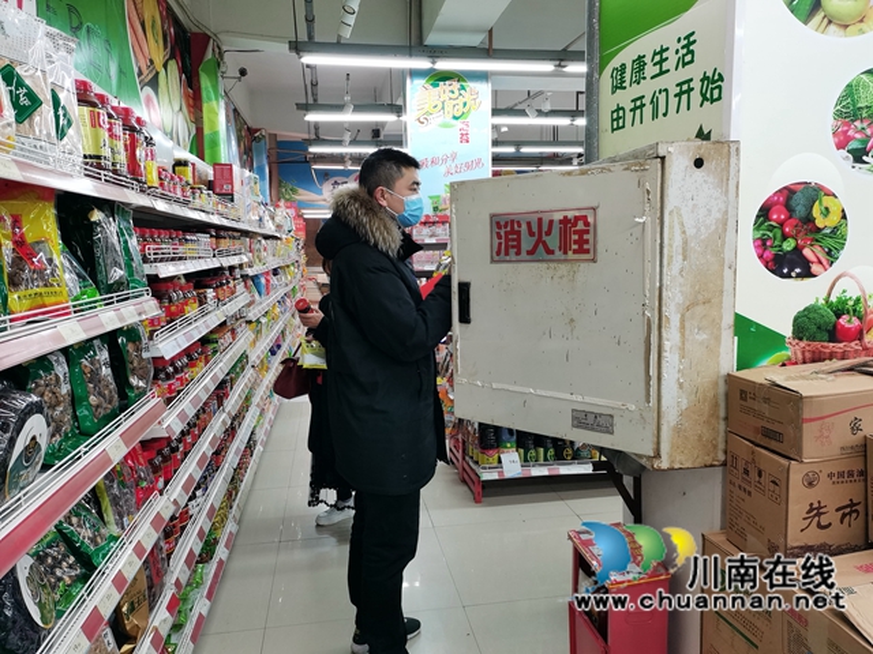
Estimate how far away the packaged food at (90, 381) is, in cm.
190.0
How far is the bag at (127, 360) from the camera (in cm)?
218.8
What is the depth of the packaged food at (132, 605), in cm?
205.4
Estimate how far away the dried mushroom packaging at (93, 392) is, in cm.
190.0
